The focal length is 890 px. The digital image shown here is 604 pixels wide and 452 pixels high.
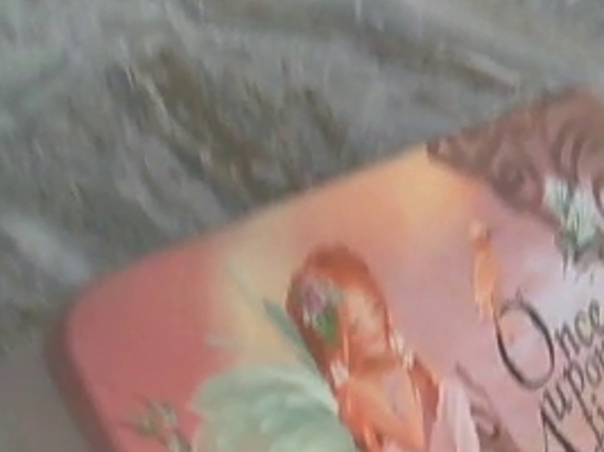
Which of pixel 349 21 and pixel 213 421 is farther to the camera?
pixel 349 21

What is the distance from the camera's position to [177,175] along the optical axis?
32.3 centimetres

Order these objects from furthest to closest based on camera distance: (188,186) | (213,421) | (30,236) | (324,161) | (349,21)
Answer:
(349,21), (324,161), (188,186), (30,236), (213,421)

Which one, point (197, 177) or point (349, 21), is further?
point (349, 21)

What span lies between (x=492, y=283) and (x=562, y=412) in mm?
46

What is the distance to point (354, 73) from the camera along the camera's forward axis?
39.6 cm

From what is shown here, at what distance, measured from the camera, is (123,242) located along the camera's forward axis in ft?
0.987

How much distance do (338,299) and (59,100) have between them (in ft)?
0.430

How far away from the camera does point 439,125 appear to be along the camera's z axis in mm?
420

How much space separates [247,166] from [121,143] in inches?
2.03

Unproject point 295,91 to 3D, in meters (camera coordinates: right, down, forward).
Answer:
(-0.002, -0.056, 0.371)

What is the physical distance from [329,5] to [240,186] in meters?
0.112

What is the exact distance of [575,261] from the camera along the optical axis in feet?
0.988

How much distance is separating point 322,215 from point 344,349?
3.7 centimetres

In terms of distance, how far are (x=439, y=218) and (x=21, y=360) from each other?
125 millimetres

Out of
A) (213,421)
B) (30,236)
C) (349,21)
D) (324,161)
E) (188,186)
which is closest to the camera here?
(213,421)

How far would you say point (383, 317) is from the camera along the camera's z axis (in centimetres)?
23.9

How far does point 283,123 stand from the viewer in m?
0.362

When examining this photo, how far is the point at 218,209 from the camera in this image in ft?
1.076

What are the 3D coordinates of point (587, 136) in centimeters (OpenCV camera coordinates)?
(10.8, -3.4, 33.2)

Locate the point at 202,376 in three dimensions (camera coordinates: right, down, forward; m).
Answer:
(-0.022, 0.034, 0.202)

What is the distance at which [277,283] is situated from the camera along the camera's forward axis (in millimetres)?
223
